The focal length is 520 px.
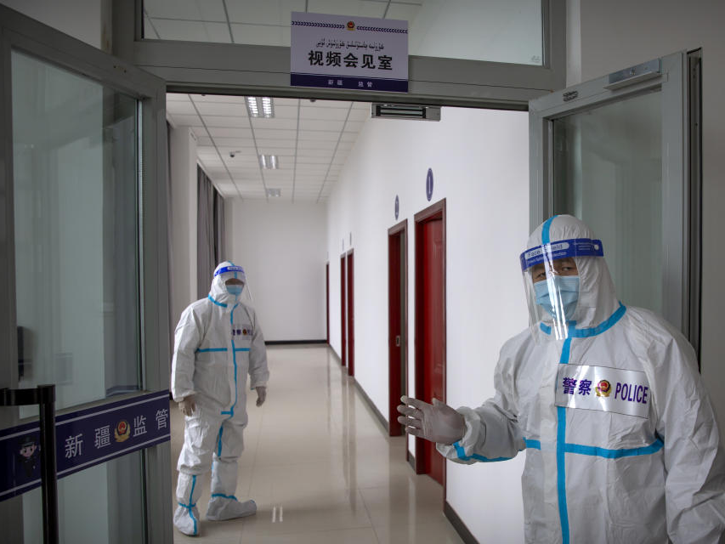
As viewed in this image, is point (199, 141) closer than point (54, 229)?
No

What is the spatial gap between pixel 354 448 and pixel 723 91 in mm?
4107

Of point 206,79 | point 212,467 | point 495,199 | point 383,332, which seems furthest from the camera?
point 383,332

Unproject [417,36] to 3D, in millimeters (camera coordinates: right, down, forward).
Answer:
(200, -851, 1886)

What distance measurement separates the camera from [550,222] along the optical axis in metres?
1.47

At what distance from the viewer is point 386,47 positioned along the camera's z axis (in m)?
1.82

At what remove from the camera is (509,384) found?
163cm

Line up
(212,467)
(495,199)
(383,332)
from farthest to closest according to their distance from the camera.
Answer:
1. (383,332)
2. (212,467)
3. (495,199)

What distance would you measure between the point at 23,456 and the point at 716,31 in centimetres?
252

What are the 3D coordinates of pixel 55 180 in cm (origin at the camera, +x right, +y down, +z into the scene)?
(-86, -26, 149)

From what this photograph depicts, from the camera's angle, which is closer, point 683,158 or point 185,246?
point 683,158

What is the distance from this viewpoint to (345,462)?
4538 mm

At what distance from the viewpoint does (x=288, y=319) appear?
13.1m

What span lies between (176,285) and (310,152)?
9.23 ft

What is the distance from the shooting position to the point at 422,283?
4.35 m

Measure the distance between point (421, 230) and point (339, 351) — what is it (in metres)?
6.51

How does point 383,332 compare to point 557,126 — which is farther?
point 383,332

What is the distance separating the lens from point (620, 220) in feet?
6.17

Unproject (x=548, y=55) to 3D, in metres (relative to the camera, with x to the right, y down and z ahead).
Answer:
(0.70, -0.82, 1.97)

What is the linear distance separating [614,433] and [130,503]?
1469 millimetres

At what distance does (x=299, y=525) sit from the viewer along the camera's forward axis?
11.0ft

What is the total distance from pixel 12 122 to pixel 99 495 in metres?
1.11

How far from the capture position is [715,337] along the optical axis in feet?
5.97
